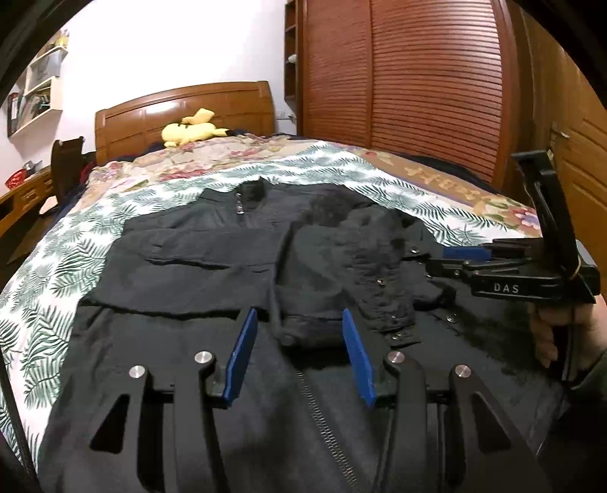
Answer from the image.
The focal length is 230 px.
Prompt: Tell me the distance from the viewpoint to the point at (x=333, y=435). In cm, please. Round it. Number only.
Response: 11

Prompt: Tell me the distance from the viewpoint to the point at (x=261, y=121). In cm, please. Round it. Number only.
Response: 166

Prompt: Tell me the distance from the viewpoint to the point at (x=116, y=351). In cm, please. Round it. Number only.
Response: 16

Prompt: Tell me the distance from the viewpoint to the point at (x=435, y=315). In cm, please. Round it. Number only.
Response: 20

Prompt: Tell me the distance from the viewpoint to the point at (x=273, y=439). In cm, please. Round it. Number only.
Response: 11

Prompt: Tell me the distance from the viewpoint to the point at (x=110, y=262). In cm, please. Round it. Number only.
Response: 25

